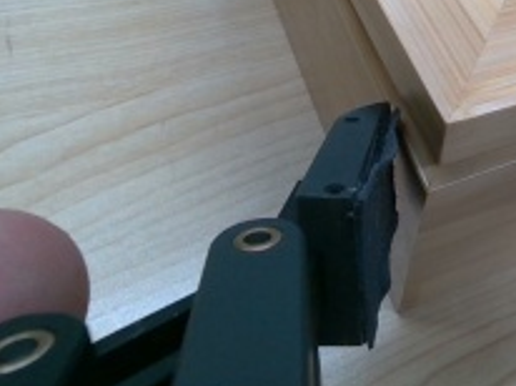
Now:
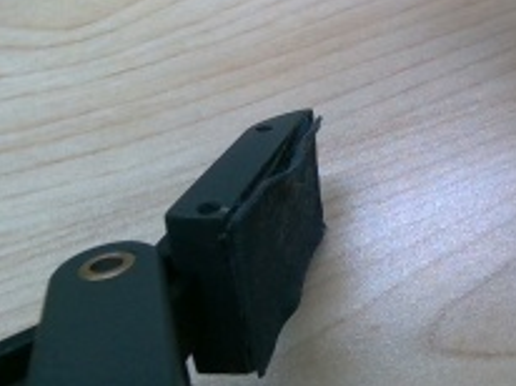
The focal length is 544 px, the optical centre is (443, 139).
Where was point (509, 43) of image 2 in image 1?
hidden
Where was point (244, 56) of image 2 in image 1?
[94, 271]
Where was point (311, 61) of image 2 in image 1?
[153, 274]
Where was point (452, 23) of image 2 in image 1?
hidden
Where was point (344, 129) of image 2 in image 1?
hidden
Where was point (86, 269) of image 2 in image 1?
on the gripper
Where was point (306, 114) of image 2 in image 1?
on the gripper
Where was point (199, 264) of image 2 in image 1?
on the gripper
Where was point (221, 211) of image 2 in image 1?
on the gripper
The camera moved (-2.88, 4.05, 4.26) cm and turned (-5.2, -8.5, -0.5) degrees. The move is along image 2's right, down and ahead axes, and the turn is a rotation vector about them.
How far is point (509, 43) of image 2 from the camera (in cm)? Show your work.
Match in image 1: hidden, so can't triangulate
Depth: about 12.6 cm
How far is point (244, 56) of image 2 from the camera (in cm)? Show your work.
Match in image 1: (94, 271)
Lens distortion: small
With the camera's turn undone = (94, 271) rotated by (5.2, 8.5, 0.5) degrees = (202, 209)
Parallax in y = 209 - 56 = 153 px
Pixels from centre = 209 - 139 = 70 px
Depth = (focal length * move down - pixels from centre * move ahead) / parallax = (544 * 4.05 - 70 * 4.26) / 153 = (2203.2 - 298.2) / 153 = 1905 / 153 = 12.5 cm
